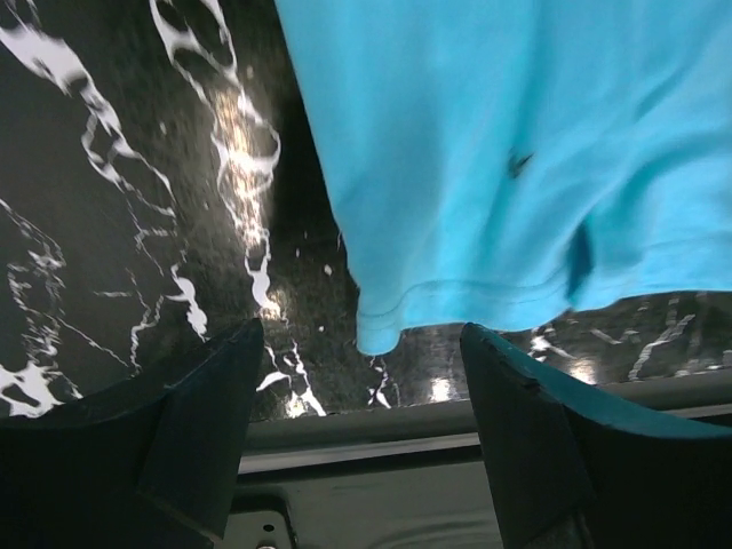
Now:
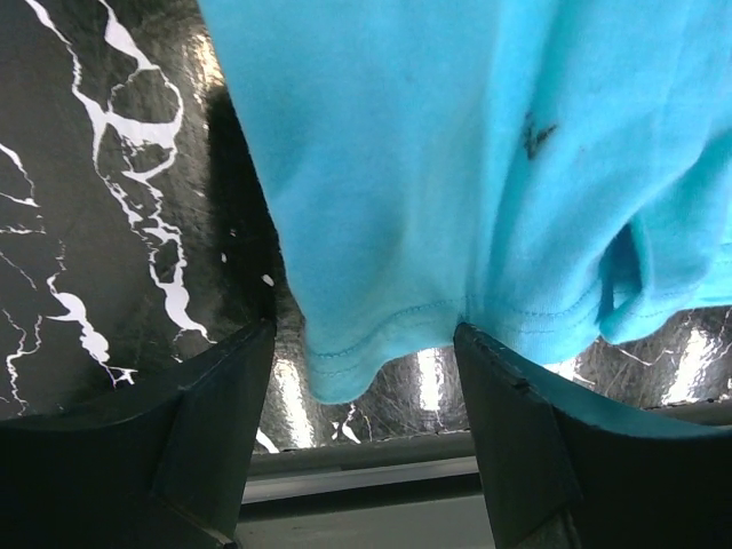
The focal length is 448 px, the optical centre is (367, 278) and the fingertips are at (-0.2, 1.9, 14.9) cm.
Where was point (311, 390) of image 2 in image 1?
[360, 346]
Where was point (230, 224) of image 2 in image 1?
[304, 229]
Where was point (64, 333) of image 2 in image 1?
[176, 309]
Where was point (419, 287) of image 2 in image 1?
[435, 269]
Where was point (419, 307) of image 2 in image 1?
[432, 282]
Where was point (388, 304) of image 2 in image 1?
[413, 280]
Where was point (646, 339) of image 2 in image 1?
[600, 310]
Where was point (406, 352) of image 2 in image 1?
[424, 322]
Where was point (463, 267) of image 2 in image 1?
[466, 255]
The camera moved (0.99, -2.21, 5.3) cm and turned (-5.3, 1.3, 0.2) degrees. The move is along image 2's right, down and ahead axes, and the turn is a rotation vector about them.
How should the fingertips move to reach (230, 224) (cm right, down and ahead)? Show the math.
Match in image 1: (304, 229)
Lens distortion: small
Without the rotation = (304, 229) rotated by (5.3, -1.3, -0.2) degrees = (292, 187)
Parallax in x = 292 - 230 = 62 px
Pixels from centre = 292 - 367 = -75 px
Depth = (focal length × move right - pixels from centre × move ahead) / parallax = (448 × 0.99 - (-75) × 5.3) / 62 = (443.52 - (-397.5)) / 62 = 841.02 / 62 = 13.6 cm
Right of the camera = (x - centre x) × depth / focal length = (230 - 367) × 13.6 / 448 = -4.2 cm
Down from the camera = (y - centre y) × depth / focal length = (224 - 278) × 13.6 / 448 = -1.6 cm
From the fingertips = (right, down, depth) - fingertips = (-4.2, -1.6, 13.6) - (-0.2, 1.9, 14.9) = (-4.0, -3.5, -1.3) cm
If I closed now, would that point be between the fingertips? no
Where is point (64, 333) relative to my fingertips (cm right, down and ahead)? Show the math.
Match in image 1: (176, 309)
Lens distortion: small
Without the rotation = (176, 309) rotated by (5.3, -1.3, -0.2) degrees = (164, 268)
Parallax in x = 164 - 64 = 100 px
Pixels from centre = 164 - 367 = -203 px
Depth = (focal length × move right - pixels from centre × move ahead) / parallax = (448 × 0.99 - (-203) × 5.3) / 100 = (443.52 - (-1075.9)) / 100 = 1519.42 / 100 = 15.2 cm
Right of the camera = (x - centre x) × depth / focal length = (64 - 367) × 15.2 / 448 = -10.3 cm
Down from the camera = (y - centre y) × depth / focal length = (333 - 278) × 15.2 / 448 = 1.9 cm
From the fingertips = (right, down, depth) - fingertips = (-10.3, 1.9, 15.2) - (-0.2, 1.9, 14.9) = (-10.1, 0.0, 0.3) cm
If I closed now, would that point be between the fingertips? no
